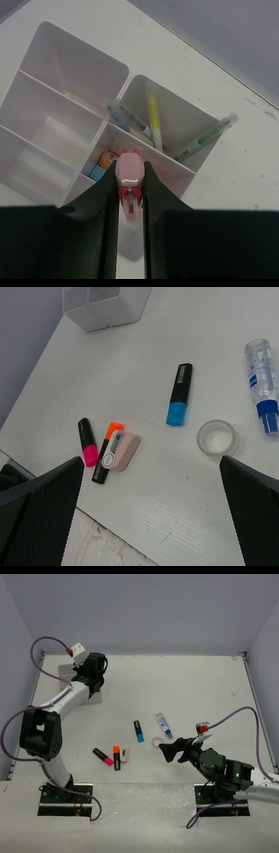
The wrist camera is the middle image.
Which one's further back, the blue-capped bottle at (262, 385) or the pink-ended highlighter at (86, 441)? the pink-ended highlighter
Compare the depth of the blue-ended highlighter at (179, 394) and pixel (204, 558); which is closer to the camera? pixel (204, 558)
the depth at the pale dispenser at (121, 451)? 35.9 centimetres
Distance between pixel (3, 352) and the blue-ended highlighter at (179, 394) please 57.6 centimetres
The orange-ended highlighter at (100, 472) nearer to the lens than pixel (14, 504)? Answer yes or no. no
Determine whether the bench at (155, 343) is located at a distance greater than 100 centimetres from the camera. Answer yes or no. no
